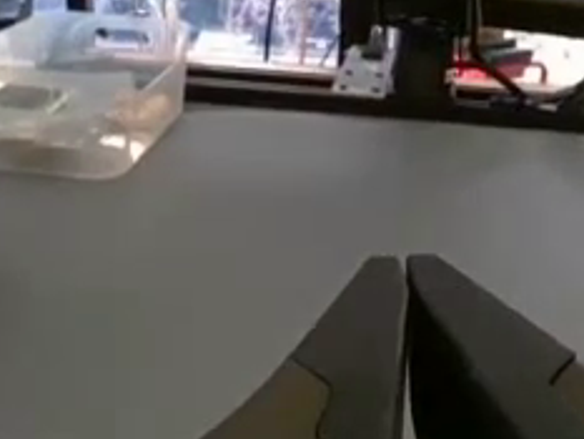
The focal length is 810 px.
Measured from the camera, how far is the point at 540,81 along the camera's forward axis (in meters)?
0.800

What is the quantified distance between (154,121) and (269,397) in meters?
0.595

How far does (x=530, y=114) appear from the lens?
720 millimetres

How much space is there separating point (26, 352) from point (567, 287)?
0.296m

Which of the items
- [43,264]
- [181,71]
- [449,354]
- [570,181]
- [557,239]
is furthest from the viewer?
[181,71]

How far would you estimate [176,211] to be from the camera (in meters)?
0.543

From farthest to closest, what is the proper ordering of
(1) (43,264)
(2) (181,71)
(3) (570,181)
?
(2) (181,71)
(3) (570,181)
(1) (43,264)

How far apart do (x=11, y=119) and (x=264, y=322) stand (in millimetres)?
263

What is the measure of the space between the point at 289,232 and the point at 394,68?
11.24 inches

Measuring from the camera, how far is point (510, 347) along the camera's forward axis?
0.078m

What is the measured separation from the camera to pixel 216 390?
1.234ft

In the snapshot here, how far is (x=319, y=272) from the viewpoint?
0.479 m

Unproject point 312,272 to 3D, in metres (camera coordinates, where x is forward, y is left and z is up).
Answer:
(0.479, -0.012, -0.030)

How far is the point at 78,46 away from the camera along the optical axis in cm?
70.9

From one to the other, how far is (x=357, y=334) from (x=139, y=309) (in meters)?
0.367

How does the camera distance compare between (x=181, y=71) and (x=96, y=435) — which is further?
(x=181, y=71)

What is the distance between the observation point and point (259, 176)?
601 mm

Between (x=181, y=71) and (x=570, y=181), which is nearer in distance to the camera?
(x=570, y=181)

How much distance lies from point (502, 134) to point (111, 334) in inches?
16.68

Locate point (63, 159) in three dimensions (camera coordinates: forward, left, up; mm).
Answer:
(582, 162, 44)

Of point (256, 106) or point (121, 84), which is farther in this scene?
point (256, 106)

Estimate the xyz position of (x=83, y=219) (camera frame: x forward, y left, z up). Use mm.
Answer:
(526, 133, 1)

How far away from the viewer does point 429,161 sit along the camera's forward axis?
639mm
